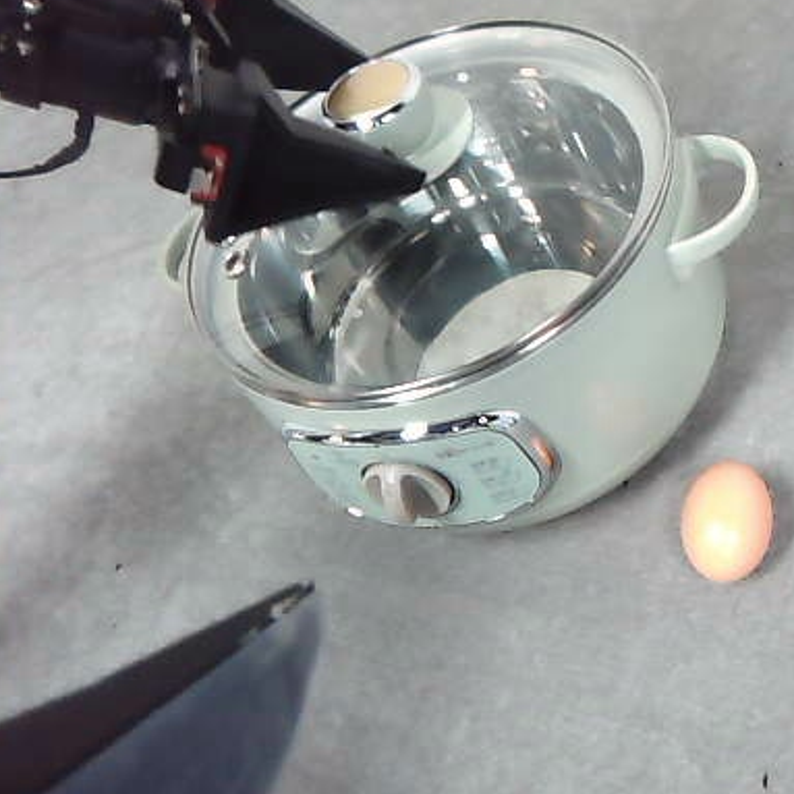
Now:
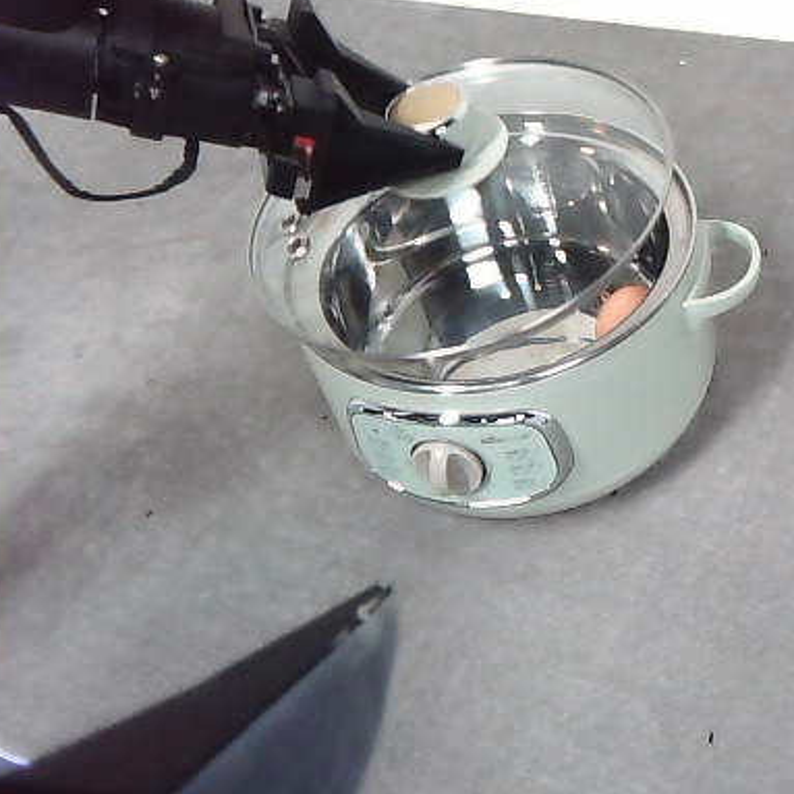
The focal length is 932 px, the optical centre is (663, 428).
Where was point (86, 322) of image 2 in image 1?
[42, 356]
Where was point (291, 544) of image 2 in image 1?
[268, 586]
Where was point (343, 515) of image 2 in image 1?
[322, 545]
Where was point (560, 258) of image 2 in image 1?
[528, 208]
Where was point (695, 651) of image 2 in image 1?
[737, 671]
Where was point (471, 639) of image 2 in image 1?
[474, 681]
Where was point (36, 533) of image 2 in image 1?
[5, 603]
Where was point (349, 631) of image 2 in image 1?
on the gripper
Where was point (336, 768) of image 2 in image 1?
on the gripper
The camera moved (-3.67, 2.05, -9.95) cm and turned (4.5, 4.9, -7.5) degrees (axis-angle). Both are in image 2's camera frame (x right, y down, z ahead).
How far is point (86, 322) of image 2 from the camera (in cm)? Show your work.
Same point in image 1: (42, 356)
Lens distortion: small
Without the rotation = (42, 356) rotated by (-4.5, -4.9, 7.5) degrees = (-64, 337)
Parallax in x = -64 - 86 = -150 px
Pixels from centre = -64 - 663 = -727 px
Depth = (focal length * move right - pixels from centre * move ahead) / parallax = (932 * (-3.67) - (-727) * (-9.95)) / (-150) = (-3420.44 - 7233.65) / (-150) = -10654.09 / (-150) = 71.0 cm
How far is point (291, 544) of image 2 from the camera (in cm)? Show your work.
Same point in image 1: (268, 586)
Lens distortion: small
Without the rotation = (268, 586) rotated by (-4.5, -4.9, 7.5) degrees = (140, 609)
Parallax in x = 140 - 291 = -151 px
Pixels from centre = 140 - 663 = -523 px
Depth = (focal length * move right - pixels from centre * move ahead) / parallax = (932 * (-3.67) - (-523) * (-9.95)) / (-151) = (-3420.44 - 5203.85) / (-151) = -8624.29 / (-151) = 57.1 cm
